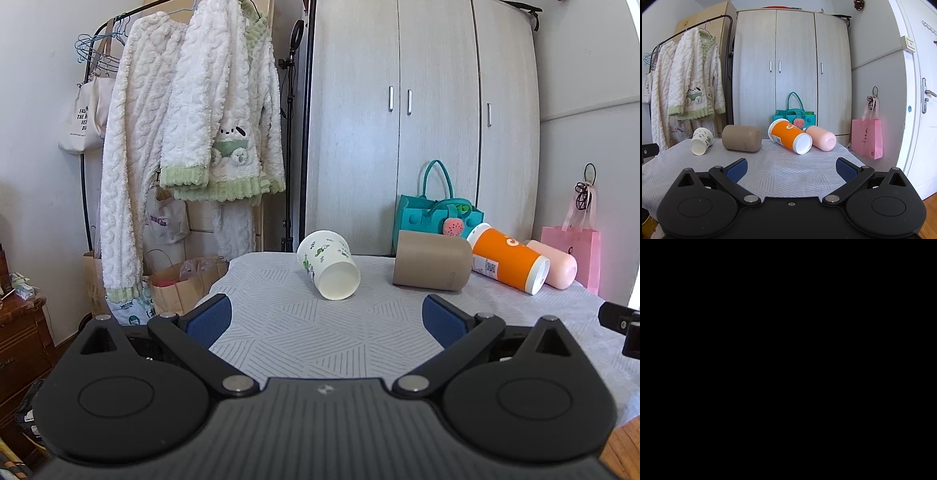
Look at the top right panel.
| required jaw opening for the orange cup at pixel column 789, row 137 (inches) | 2.6 |
| the pink cup at pixel column 822, row 137 depth (inches) | 15.1 |
| lens-to-teal bag at pixel column 794, row 116 distance (inches) | 35.9 |
